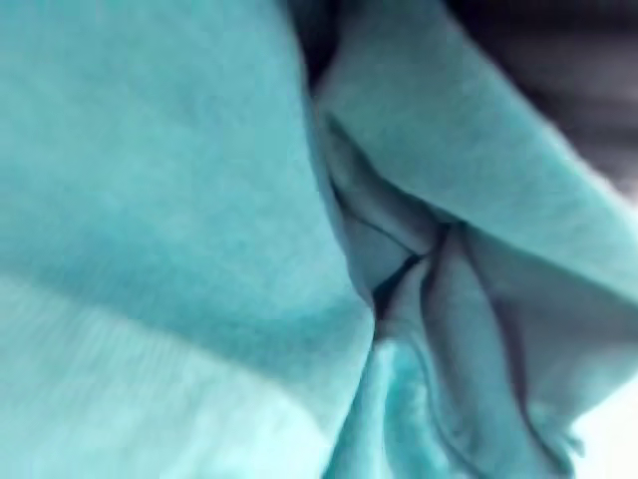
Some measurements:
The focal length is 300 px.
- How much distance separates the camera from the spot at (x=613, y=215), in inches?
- 2.9 inches
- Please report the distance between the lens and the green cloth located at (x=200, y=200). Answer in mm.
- 68 millimetres
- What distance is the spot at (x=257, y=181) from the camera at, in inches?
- 2.8 inches
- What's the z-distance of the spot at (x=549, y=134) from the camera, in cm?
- 7.1 centimetres
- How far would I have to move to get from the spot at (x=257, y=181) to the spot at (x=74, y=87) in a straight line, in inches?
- 1.4 inches
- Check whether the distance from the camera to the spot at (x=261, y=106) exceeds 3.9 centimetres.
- yes
